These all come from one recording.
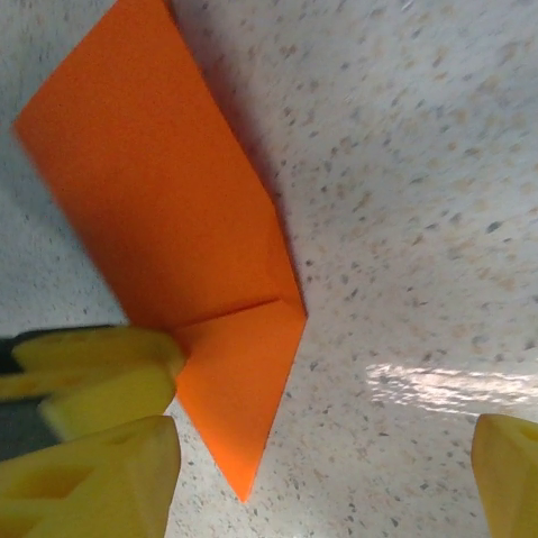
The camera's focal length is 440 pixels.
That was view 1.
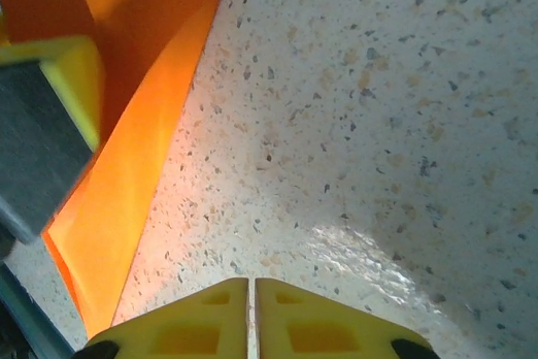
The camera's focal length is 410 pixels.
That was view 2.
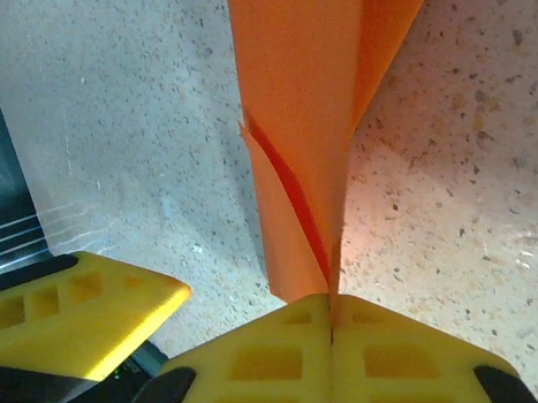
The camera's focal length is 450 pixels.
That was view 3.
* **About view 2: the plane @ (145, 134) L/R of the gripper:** Left.
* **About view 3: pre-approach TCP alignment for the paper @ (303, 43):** 0.3 inches to the left, 1.6 inches up.
